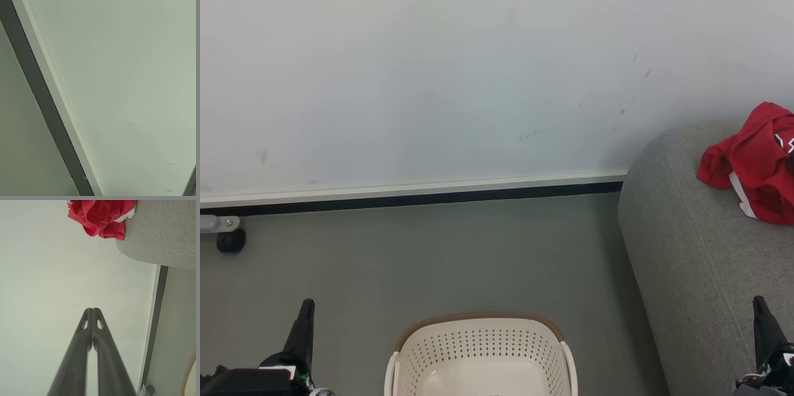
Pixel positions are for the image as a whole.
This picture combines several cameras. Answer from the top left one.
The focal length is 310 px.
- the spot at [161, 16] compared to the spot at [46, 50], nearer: The spot at [161, 16]
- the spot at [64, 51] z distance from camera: 0.70 m
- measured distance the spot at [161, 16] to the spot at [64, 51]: 0.21 m
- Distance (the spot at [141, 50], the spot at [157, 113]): 0.14 m
